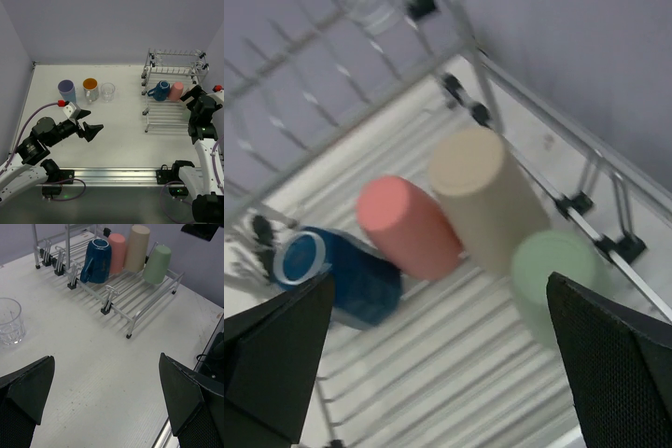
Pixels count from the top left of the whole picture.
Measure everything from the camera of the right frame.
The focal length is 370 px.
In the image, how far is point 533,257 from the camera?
0.768 feet

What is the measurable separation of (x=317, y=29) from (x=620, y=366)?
1.295 ft

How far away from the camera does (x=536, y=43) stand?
463 millimetres

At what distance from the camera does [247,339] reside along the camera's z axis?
8.6 centimetres

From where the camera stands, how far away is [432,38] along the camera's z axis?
0.576 metres

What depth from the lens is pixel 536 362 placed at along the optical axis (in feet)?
1.141

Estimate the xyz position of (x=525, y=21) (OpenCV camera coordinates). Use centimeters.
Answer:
(9.6, -24.8, 45.3)

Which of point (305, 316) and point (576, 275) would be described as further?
point (576, 275)

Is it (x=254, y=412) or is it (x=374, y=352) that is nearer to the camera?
(x=254, y=412)

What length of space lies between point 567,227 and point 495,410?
19.7cm

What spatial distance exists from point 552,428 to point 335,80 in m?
0.521

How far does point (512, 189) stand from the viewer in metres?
0.272

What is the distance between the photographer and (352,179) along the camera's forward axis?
539mm

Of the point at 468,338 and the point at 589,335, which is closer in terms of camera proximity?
the point at 589,335

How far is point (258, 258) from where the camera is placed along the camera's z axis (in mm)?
425

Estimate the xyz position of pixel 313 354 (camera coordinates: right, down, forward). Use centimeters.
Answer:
(-4.8, 4.6, 12.9)

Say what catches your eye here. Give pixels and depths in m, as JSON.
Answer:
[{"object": "beige cup", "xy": [485, 197], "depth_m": 0.259}, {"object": "green cup", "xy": [544, 254], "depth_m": 0.232}]

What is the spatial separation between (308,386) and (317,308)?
0.086 ft
